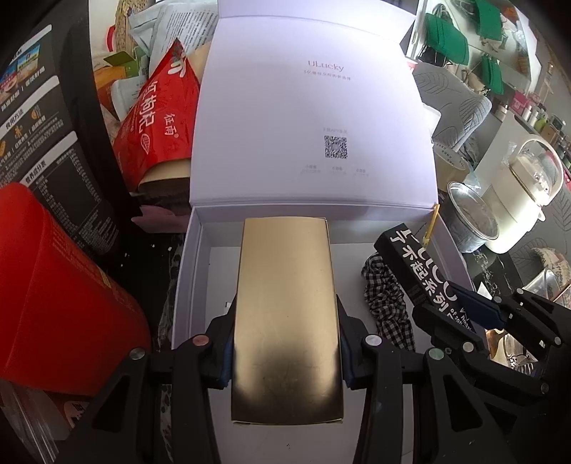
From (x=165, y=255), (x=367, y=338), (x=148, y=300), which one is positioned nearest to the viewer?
(x=367, y=338)

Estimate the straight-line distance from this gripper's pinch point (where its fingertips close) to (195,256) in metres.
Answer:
0.072

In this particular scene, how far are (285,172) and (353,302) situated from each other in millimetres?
120

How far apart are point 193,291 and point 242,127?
12.5cm

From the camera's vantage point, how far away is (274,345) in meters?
0.081

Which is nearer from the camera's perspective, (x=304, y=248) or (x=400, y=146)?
(x=304, y=248)

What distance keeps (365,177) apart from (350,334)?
12.8 cm

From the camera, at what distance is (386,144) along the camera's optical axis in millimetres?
164

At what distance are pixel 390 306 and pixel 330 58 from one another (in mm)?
233

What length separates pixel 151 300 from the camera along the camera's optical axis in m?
0.166

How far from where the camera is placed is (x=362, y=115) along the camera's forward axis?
16.0 centimetres

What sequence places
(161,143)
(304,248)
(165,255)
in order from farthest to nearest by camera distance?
1. (165,255)
2. (161,143)
3. (304,248)

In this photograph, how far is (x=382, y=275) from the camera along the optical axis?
164 millimetres

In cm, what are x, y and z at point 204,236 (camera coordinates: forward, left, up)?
(17.2, 6.6, 0.4)

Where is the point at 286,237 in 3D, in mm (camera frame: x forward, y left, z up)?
(108, -1, 2)

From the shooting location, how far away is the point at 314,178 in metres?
0.160

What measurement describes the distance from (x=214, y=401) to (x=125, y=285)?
135 millimetres

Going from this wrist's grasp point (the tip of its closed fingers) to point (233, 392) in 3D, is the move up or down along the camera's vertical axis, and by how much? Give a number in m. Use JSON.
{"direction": "down", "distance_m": 0.026}

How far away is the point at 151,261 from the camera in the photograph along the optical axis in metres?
0.187

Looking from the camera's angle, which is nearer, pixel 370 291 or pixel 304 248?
pixel 304 248

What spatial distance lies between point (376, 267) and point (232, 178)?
5.22 inches

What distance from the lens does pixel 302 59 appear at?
0.150 metres

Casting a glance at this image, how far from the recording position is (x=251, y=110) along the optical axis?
5.88 inches

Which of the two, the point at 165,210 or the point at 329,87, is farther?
the point at 165,210

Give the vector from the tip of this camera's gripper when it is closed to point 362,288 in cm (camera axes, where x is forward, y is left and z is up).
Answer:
(5.3, -7.0, -0.7)

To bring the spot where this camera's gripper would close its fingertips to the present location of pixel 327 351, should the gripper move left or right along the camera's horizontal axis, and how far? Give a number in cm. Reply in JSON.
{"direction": "right", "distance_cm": 1.8}

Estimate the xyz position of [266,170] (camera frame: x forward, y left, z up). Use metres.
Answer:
(0.155, 0.013, 0.052)
